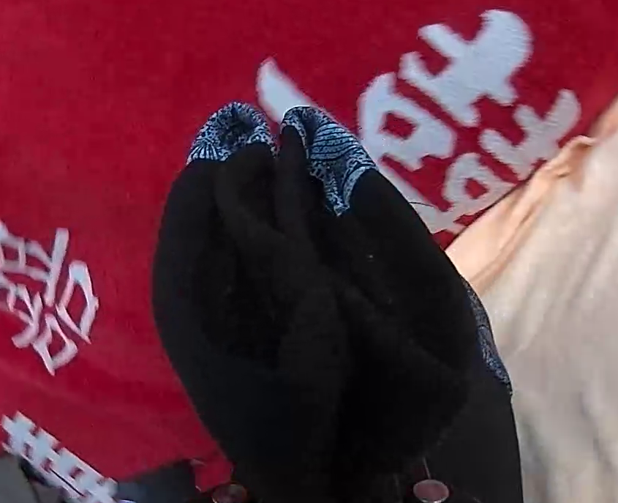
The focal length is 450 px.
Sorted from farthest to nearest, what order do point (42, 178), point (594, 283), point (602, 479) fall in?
point (42, 178)
point (594, 283)
point (602, 479)

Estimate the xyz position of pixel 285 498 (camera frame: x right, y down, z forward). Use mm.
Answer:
(-4, 42, 70)

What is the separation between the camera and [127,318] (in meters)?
0.441

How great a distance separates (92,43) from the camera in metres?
0.273

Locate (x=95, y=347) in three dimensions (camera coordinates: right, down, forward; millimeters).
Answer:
(-252, 107, 482)

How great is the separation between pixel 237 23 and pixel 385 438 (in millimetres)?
251

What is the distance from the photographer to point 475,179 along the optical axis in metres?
0.273

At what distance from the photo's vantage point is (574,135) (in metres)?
0.251

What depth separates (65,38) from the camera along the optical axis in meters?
0.273

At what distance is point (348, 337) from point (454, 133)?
0.696 ft

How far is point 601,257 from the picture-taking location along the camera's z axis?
9.33 inches

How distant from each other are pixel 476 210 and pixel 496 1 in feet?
0.474

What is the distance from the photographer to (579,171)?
0.259 meters

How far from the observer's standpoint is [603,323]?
0.217m

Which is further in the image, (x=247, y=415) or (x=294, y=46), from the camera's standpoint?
(x=294, y=46)

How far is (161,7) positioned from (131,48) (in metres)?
0.038

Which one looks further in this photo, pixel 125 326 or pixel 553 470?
pixel 125 326

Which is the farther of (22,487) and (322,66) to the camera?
(22,487)

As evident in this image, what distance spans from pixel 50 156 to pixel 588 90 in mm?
406

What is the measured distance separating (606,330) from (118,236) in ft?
1.241

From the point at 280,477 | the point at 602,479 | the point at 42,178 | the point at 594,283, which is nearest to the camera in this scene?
the point at 280,477

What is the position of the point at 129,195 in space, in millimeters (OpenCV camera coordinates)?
(-146, -47, 348)

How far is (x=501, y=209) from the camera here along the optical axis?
0.304 meters
